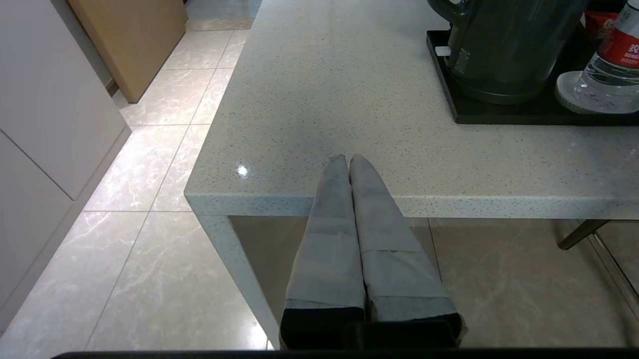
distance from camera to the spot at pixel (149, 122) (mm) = 1816
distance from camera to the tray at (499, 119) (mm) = 426
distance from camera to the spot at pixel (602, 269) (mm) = 1148
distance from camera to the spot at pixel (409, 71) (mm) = 526
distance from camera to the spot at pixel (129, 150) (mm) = 1677
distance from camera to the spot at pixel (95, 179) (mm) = 1503
